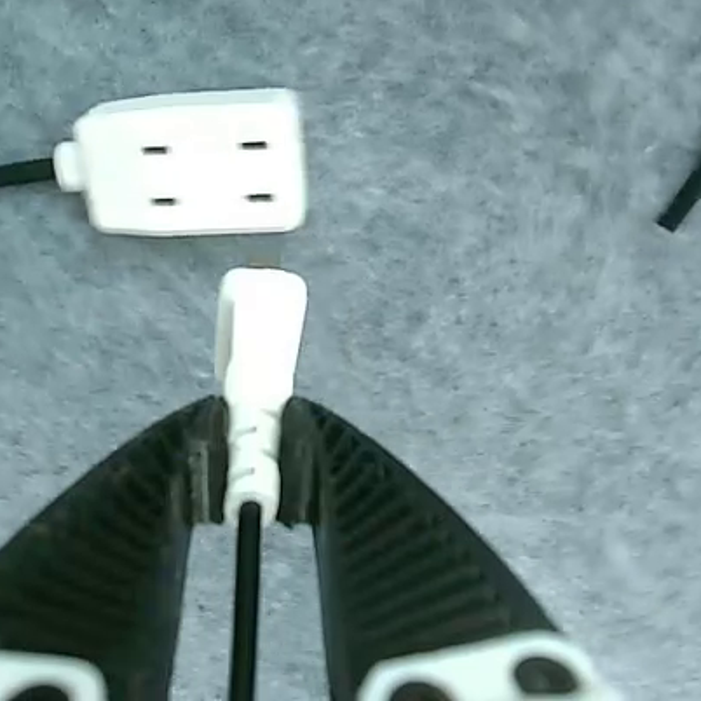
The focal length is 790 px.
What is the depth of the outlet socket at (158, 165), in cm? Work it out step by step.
Actual size ≈ 6.3 cm
Endpoints: (56, 171), (304, 158)
Size in the image = √((304 - 56)² + (171 - 158)²) = 248 px
Distance from the camera = focal length × actual size / size in the image = 790 × 6.3 / 248 = 20.1 cm
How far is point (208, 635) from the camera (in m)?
0.268
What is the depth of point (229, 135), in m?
0.188
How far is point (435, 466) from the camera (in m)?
0.237
